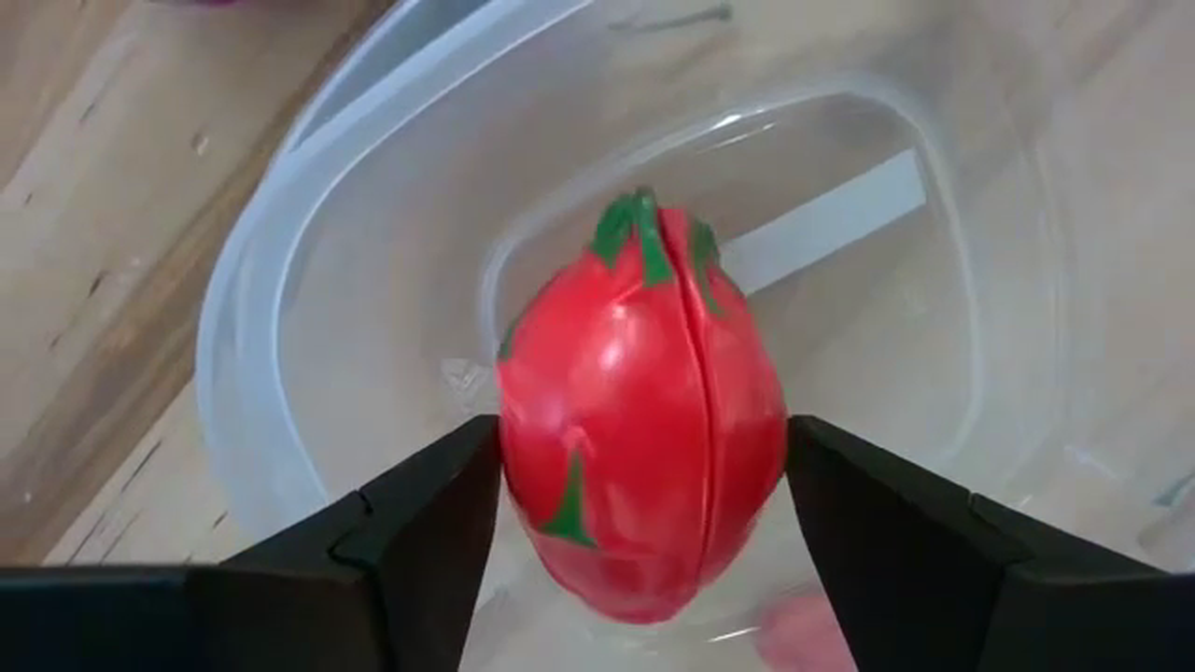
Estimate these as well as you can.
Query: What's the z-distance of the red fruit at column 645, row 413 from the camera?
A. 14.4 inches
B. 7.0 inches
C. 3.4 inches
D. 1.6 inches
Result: C. 3.4 inches
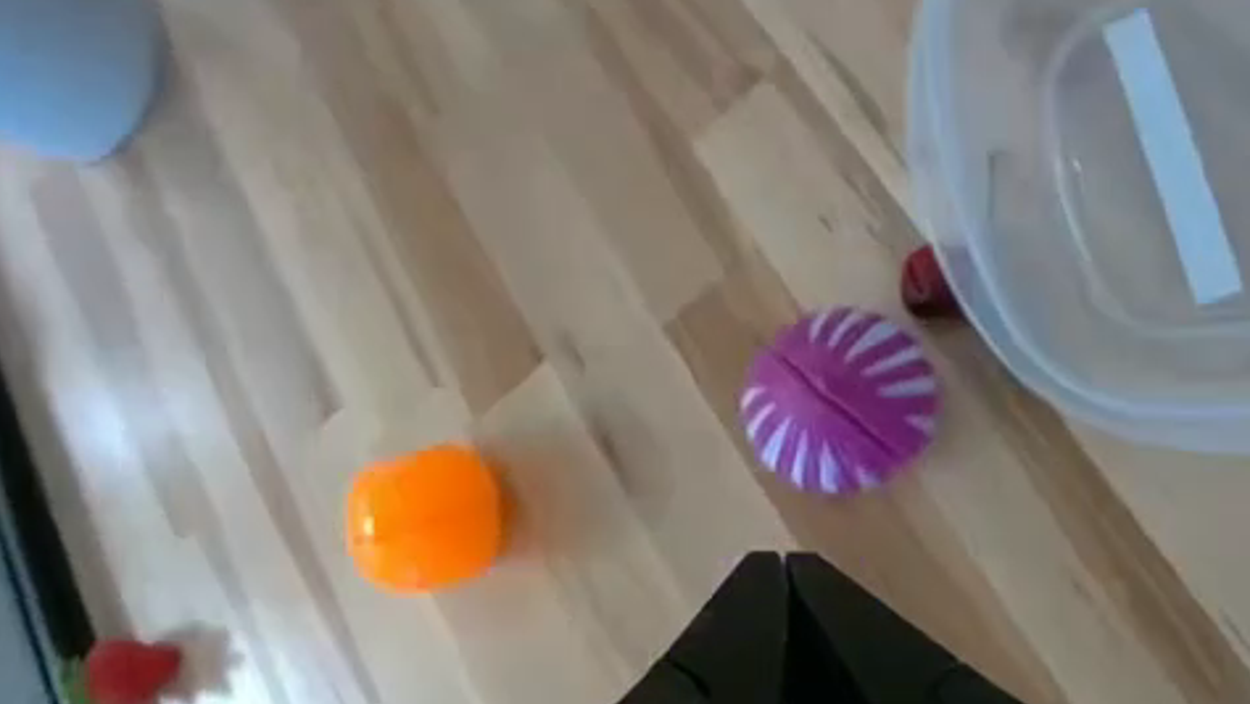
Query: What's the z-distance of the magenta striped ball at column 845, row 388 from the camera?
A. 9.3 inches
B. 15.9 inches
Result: A. 9.3 inches
